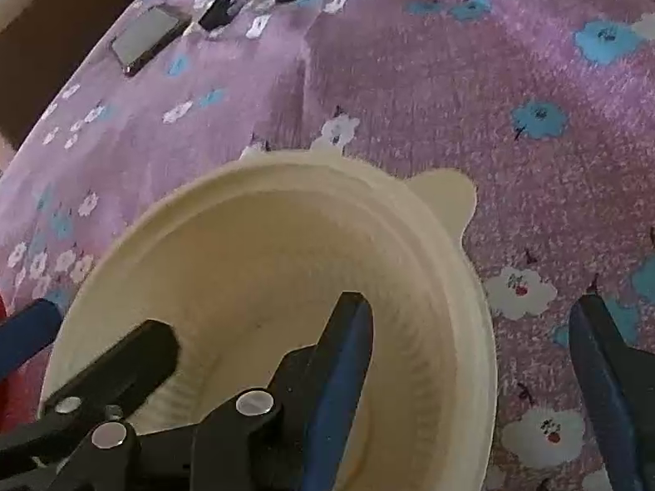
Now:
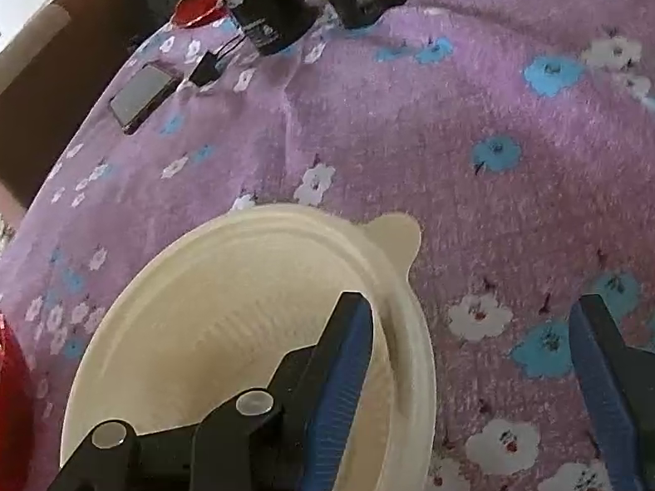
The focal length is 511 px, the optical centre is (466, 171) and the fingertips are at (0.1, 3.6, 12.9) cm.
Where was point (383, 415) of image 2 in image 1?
[429, 390]
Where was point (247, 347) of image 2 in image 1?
[262, 304]
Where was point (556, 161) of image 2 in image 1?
[605, 132]
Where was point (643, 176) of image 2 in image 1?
out of view
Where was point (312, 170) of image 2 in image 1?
[332, 121]
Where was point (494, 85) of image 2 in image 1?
[538, 47]
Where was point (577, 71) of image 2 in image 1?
[634, 40]
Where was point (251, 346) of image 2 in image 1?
[267, 302]
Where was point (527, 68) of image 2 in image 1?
[578, 32]
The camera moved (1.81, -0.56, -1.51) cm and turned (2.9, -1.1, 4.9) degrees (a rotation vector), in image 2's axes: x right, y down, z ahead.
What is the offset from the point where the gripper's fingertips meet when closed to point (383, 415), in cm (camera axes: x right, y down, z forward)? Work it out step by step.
Match in image 1: (429, 390)
Lens distortion: too large to triangulate
Depth by eye ≈ 12.6 cm
Right of the camera ≈ -2.3 cm
Down from the camera ≈ 6.6 cm
Offset = (right, down, depth) - fingertips = (-2.3, 6.6, 12.6) - (0.1, 3.6, 12.9) = (-2.4, 3.0, -0.3) cm
Between the fingers? no
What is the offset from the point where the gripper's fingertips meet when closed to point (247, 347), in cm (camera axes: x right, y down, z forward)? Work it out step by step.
Match in image 1: (262, 304)
Lens distortion: too large to triangulate
Depth by eye ≈ 17.0 cm
Right of the camera ≈ -8.2 cm
Down from the camera ≈ 6.6 cm
Offset = (right, down, depth) - fingertips = (-8.2, 6.6, 17.0) - (0.1, 3.6, 12.9) = (-8.3, 3.0, 4.1) cm
Between the fingers? no
